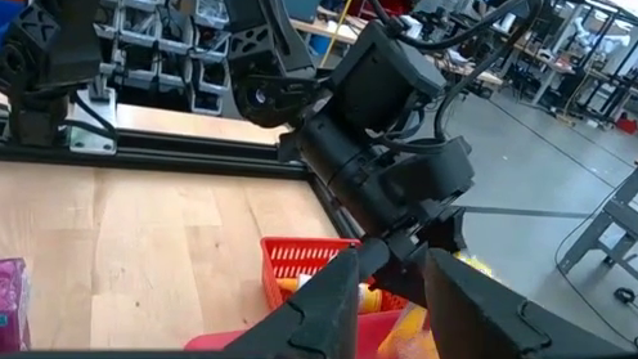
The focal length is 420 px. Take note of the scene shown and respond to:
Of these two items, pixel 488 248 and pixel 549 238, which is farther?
pixel 549 238

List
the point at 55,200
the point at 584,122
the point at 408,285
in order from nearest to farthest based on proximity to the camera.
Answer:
the point at 408,285 < the point at 55,200 < the point at 584,122

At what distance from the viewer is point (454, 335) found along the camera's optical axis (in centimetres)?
8.0

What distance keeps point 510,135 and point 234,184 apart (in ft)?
14.351

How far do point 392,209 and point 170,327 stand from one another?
0.234 m

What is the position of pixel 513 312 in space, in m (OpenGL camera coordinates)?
(0.033, -0.022, -0.067)

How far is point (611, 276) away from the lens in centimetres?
251.4

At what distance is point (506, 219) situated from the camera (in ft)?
8.871

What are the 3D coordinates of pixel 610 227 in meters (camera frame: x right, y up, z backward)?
(1.776, -0.289, -2.401)

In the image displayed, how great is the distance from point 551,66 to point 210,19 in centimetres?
496.9

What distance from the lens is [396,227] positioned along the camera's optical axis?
1.049ft

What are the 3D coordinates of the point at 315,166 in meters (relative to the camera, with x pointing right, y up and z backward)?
(-0.002, 0.010, -0.351)

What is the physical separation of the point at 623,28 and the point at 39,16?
6355 millimetres

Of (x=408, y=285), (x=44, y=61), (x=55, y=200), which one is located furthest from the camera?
(x=55, y=200)

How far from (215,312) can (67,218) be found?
0.193m

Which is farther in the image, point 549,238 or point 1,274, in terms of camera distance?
point 549,238

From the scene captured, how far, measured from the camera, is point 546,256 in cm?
245.8

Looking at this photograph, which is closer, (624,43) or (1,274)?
(1,274)

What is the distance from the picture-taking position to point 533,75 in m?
5.477

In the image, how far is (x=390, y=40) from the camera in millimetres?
310

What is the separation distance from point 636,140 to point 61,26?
6654 mm

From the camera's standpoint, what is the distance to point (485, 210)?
8.900ft

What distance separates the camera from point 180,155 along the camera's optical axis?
0.601 meters
